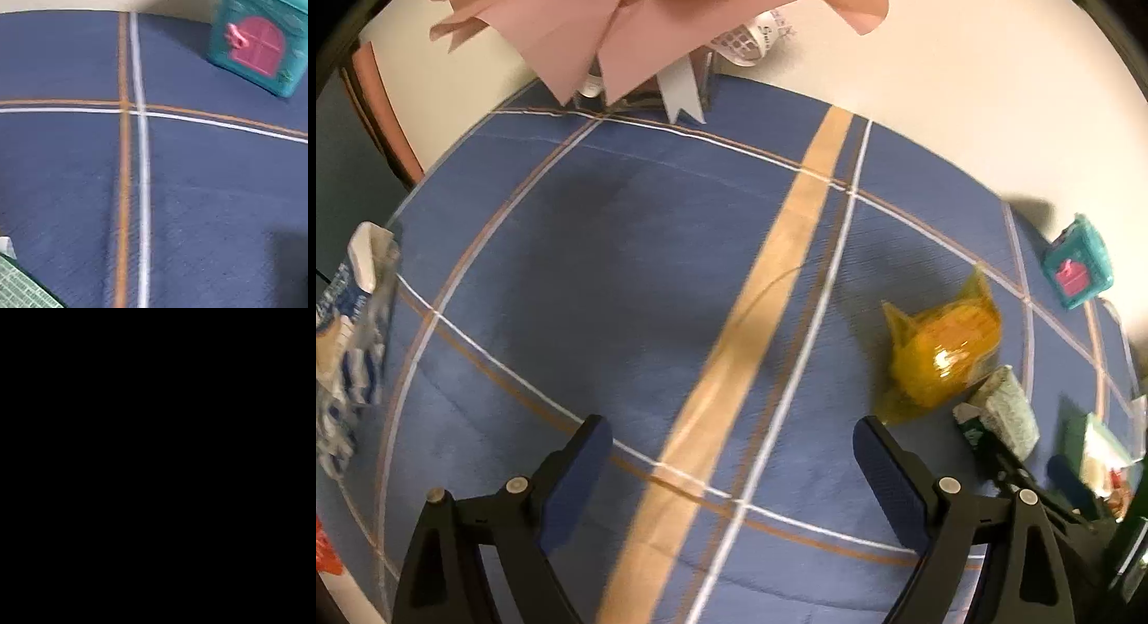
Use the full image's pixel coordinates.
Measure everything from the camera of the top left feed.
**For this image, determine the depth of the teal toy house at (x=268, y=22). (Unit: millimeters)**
About 221 mm from the camera.

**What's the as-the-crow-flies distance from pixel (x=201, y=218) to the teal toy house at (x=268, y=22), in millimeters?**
~150 mm

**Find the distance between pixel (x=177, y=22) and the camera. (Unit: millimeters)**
It's 313 mm away.

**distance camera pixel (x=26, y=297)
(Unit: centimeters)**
Around 9.6 cm.

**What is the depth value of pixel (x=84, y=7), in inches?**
It's roughly 12.1 in from the lens.

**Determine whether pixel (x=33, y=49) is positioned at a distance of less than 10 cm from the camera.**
no

